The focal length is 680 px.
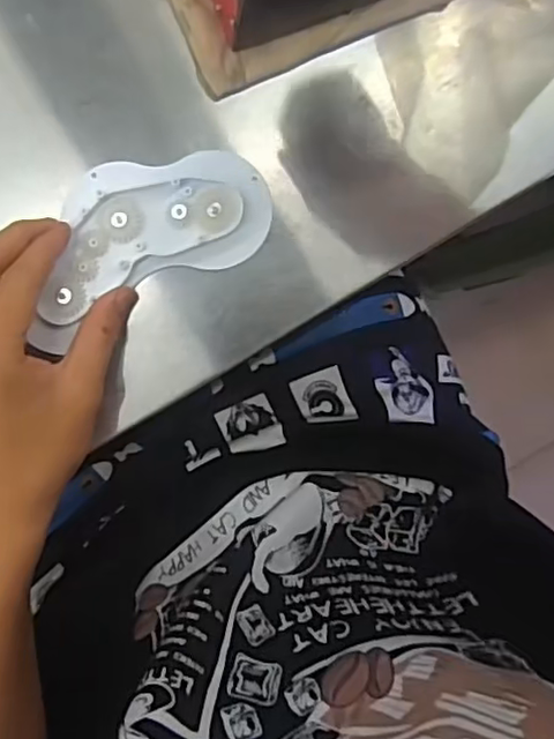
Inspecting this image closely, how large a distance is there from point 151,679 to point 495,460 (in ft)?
1.12

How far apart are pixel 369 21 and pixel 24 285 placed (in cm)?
22.4

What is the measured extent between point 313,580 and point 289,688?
0.08 meters

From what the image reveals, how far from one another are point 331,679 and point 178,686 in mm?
69

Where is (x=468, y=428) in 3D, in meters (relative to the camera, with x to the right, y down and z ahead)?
(0.138, 0.040, 0.553)

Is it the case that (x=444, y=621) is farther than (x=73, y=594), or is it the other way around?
(x=73, y=594)

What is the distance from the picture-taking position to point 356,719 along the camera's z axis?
30.7 centimetres

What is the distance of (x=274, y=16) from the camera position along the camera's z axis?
1.114 ft

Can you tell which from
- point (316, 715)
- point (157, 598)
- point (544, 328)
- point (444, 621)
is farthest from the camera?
point (544, 328)

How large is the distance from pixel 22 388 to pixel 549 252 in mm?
898

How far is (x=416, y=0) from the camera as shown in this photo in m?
0.35

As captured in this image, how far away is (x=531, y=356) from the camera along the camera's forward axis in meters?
1.13

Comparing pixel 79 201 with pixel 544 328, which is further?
pixel 544 328

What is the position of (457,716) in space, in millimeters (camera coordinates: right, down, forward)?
(65, 129, 289)

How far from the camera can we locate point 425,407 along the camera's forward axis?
526mm

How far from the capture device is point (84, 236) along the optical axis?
0.34m

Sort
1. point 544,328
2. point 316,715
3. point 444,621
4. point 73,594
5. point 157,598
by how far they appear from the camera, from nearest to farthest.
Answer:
point 316,715 < point 444,621 < point 157,598 < point 73,594 < point 544,328

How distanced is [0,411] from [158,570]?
0.20 meters

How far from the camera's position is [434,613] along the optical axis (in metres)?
0.38

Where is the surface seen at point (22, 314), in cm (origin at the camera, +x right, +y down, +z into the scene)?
(-12.0, -2.6, 30.1)

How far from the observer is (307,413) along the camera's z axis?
20.31 inches

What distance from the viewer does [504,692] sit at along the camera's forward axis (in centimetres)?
30.0

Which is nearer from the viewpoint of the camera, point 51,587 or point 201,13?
point 201,13
